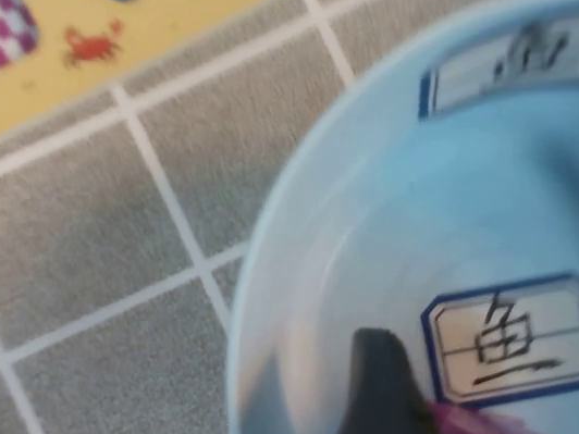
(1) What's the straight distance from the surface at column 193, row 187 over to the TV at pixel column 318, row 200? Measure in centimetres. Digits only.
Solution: TV not found
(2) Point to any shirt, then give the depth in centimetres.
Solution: can't see any shirt
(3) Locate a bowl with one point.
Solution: column 357, row 190
